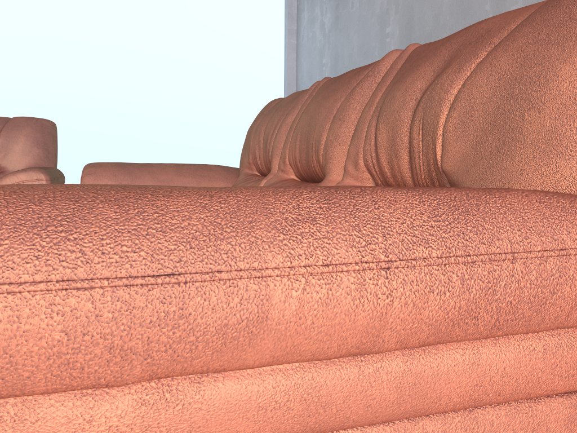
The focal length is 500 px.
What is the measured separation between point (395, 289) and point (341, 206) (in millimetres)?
79

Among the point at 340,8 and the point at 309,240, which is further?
the point at 340,8

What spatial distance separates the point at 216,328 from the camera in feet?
1.15

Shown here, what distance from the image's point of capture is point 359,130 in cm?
118

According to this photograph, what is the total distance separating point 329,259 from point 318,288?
24 mm

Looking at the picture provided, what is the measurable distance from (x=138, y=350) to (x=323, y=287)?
138mm

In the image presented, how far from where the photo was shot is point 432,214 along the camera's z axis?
0.43m

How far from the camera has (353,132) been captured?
4.15ft

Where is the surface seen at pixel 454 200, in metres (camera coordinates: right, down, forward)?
(0.15, -0.01, 0.45)

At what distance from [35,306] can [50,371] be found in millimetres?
48

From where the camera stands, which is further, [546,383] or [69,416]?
[546,383]

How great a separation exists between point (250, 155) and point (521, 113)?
1.55 metres

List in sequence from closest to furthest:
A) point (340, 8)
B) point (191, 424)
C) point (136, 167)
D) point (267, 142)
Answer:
point (191, 424) → point (267, 142) → point (136, 167) → point (340, 8)

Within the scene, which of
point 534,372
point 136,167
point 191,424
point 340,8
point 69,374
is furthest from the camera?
point 340,8

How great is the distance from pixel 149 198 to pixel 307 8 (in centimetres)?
443

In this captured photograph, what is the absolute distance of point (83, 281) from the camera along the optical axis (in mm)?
322

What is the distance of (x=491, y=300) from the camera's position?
1.41ft

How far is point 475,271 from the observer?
42 centimetres

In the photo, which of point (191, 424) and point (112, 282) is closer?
point (112, 282)

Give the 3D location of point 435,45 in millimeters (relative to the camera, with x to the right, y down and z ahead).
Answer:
(316, -367, 1075)

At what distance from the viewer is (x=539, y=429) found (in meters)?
0.52

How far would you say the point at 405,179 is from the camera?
1020mm

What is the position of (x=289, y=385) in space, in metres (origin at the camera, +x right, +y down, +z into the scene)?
(0.00, 0.14, 0.40)
